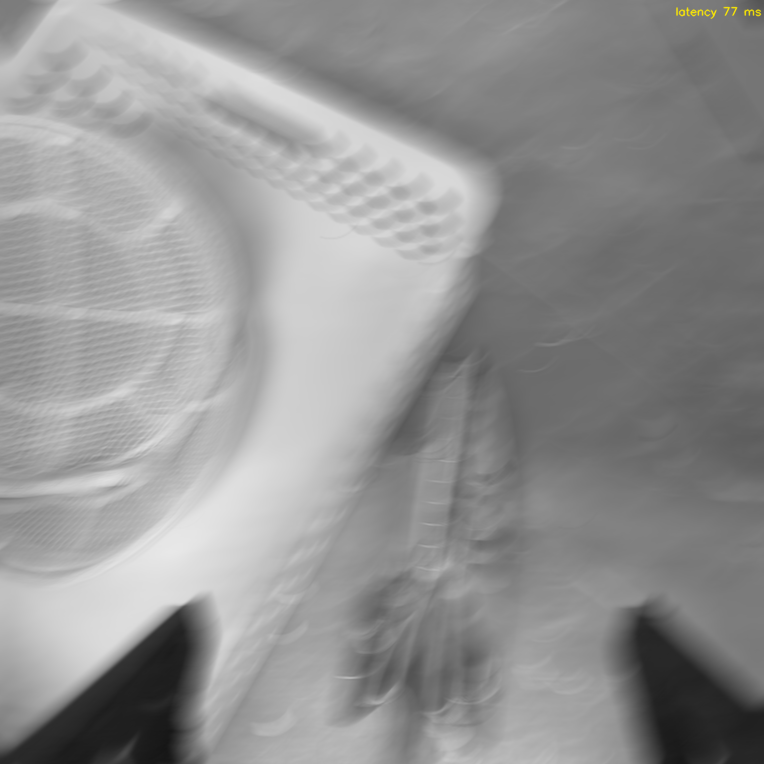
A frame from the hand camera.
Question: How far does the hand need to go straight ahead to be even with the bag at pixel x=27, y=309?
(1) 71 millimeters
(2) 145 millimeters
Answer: 2

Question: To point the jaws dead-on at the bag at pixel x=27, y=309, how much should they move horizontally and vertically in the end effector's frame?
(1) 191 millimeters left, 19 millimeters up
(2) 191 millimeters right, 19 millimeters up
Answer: 1

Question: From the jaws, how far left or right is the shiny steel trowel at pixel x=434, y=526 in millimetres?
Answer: 13 millimeters right

